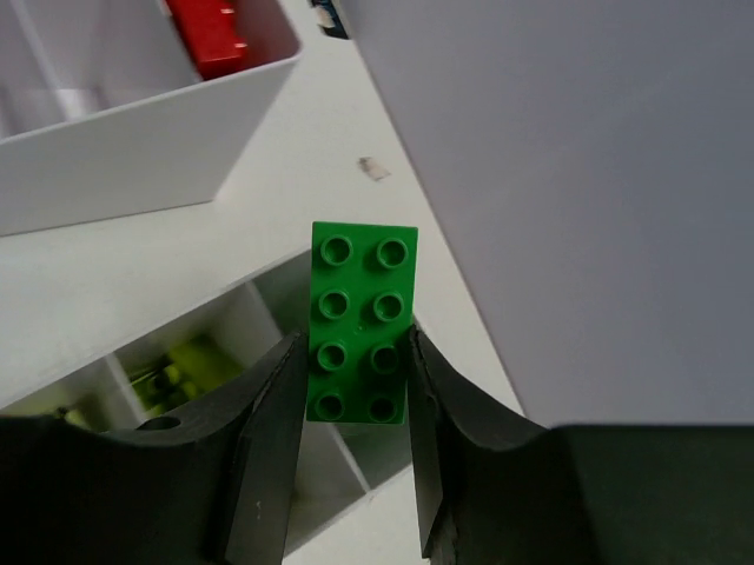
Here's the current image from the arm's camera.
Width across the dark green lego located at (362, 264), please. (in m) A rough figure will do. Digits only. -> 0.03
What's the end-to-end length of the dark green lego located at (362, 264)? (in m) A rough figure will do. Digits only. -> 0.06
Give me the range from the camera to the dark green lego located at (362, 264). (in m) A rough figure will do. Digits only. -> 0.14
